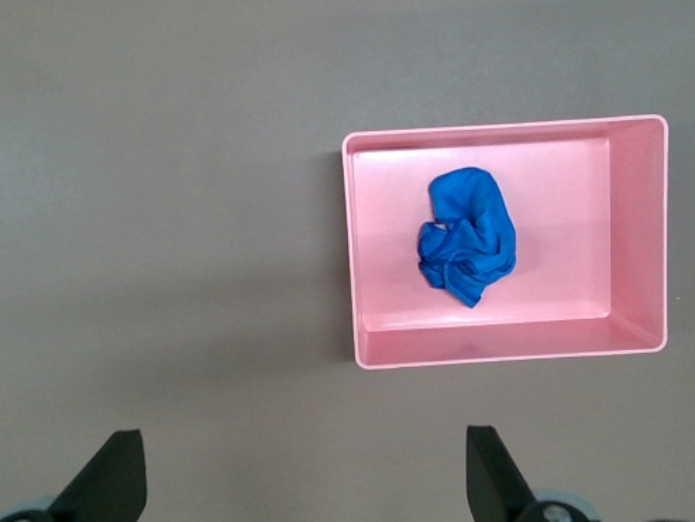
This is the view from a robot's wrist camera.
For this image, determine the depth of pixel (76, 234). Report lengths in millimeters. 647 mm.
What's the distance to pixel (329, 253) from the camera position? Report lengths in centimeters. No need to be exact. 65 cm.
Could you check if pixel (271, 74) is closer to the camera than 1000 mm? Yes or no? Yes.
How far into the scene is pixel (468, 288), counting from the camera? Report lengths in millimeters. 622 mm.
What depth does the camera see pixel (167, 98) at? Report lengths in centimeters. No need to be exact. 62 cm.
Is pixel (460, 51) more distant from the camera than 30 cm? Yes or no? Yes.
